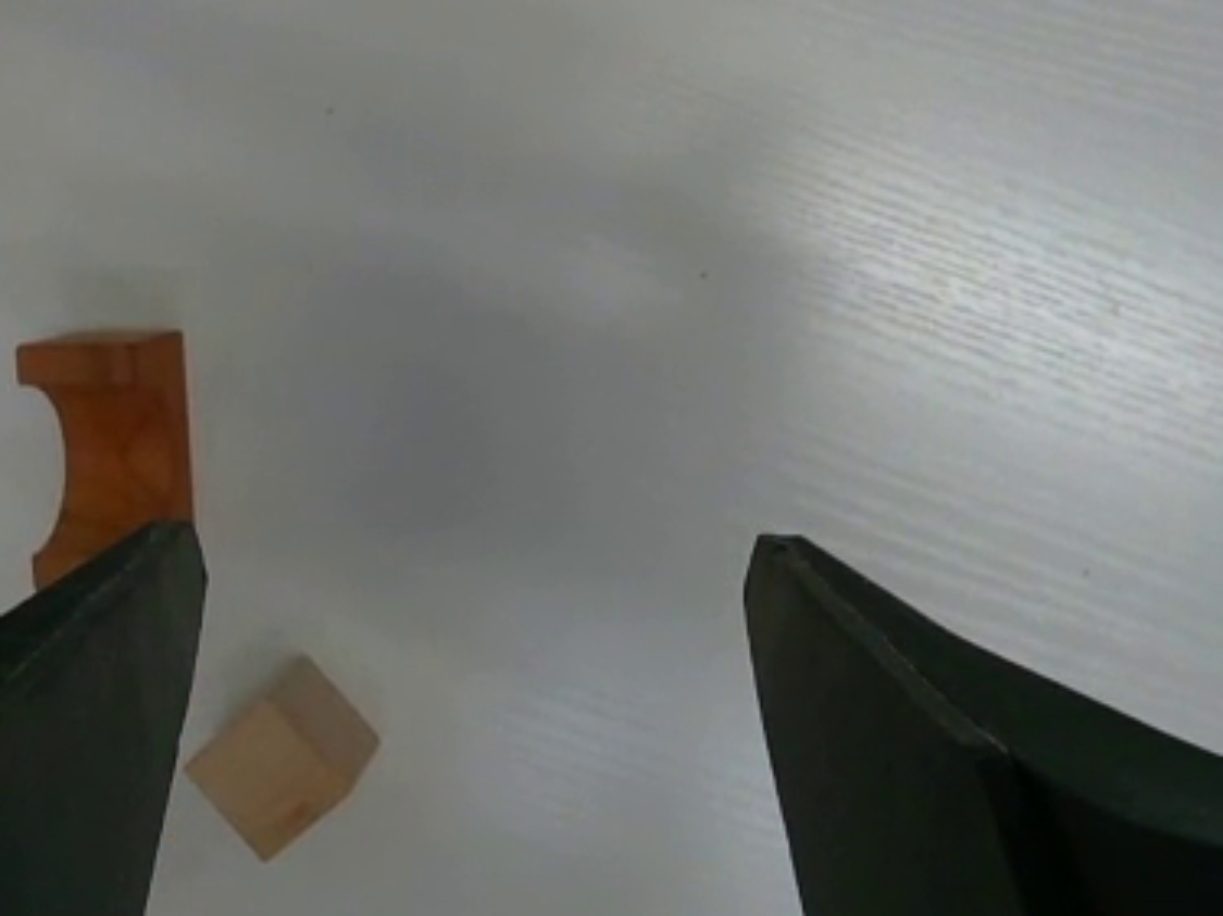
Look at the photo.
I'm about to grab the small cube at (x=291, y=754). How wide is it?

Approx. 1.5 in.

